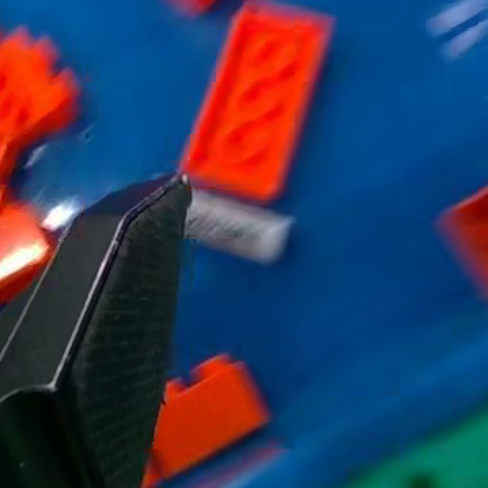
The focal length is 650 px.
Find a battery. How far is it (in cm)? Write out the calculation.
Location: (238, 228)
Edge pixels: (228, 253), (244, 202)
Size in pixels = √((244 - 228)² + (253 - 202)²) = 53 px
True size ≈ 1.6 cm
Depth = focal length · true size / size in pixels = 650 · 1.6 / 53 = 19.6 cm
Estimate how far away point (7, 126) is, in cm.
20.3
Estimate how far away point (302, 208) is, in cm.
20.3
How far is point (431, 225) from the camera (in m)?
0.201
